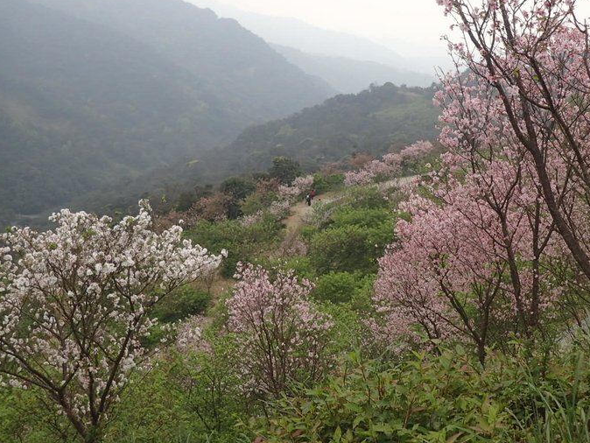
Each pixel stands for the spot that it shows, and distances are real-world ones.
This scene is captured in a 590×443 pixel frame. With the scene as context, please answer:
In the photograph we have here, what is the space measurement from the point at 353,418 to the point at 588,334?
185 cm

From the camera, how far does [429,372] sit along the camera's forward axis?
10.5ft

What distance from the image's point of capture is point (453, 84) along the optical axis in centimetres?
594

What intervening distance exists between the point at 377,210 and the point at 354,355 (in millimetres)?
18802

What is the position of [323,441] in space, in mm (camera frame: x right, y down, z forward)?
(189, 1393, 2972)

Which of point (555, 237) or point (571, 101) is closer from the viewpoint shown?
point (571, 101)

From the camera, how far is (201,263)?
7555mm

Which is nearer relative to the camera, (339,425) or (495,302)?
(339,425)

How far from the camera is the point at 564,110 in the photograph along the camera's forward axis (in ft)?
14.8

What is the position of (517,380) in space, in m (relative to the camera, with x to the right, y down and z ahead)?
(1.48, 1.05, 2.99)

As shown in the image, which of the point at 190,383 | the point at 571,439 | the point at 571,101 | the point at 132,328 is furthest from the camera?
the point at 190,383

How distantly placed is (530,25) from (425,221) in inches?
162

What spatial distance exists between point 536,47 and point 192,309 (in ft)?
56.1

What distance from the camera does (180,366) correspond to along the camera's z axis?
937cm

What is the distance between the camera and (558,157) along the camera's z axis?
20.0 feet

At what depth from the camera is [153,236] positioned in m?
7.26

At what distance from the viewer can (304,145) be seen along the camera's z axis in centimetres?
7951

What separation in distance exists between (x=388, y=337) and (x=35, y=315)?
623 centimetres

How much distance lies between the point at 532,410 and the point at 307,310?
5.76 metres

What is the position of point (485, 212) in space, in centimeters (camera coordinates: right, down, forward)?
(274, -14, 644)

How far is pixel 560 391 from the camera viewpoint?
290 cm

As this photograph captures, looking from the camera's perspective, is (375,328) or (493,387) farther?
(375,328)

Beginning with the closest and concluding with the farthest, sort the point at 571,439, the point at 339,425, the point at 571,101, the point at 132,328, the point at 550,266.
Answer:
the point at 571,439
the point at 339,425
the point at 571,101
the point at 550,266
the point at 132,328
